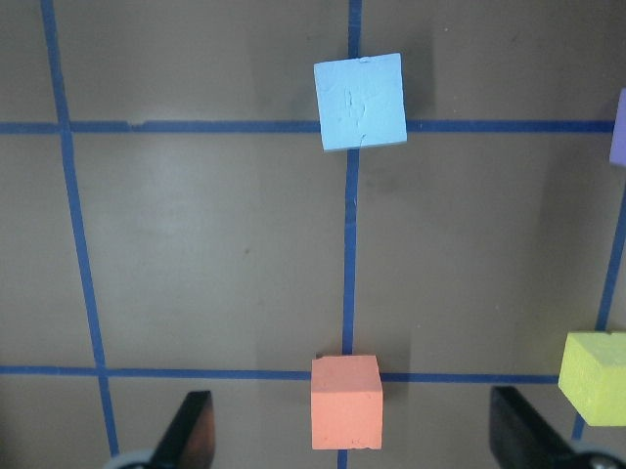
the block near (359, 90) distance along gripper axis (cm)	16.9
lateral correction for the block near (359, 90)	right
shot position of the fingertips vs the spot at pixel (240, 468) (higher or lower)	higher
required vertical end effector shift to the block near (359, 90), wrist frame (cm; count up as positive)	13.9
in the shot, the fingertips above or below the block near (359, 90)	below
